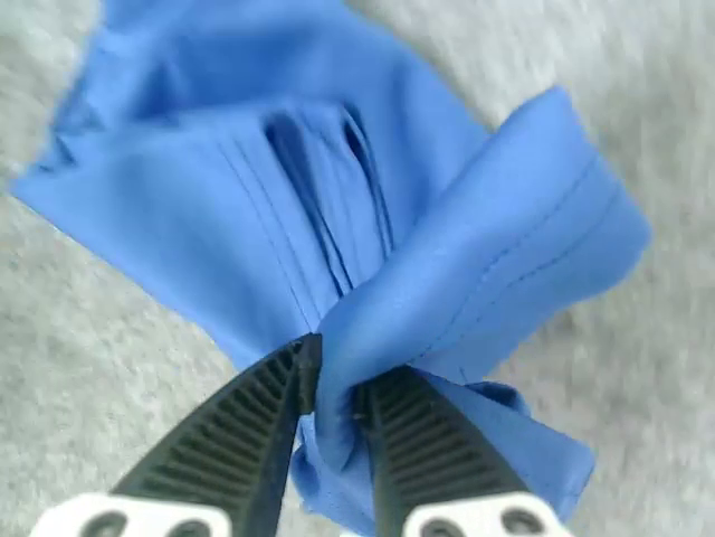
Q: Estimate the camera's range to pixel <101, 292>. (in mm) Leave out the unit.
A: 202
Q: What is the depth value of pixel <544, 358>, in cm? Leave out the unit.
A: 22.1
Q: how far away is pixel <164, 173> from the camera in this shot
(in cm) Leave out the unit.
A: 17.9
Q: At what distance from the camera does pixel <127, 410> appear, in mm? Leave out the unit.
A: 220
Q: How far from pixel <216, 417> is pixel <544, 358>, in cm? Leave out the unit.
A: 16.5
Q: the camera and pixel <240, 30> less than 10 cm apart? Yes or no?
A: No.
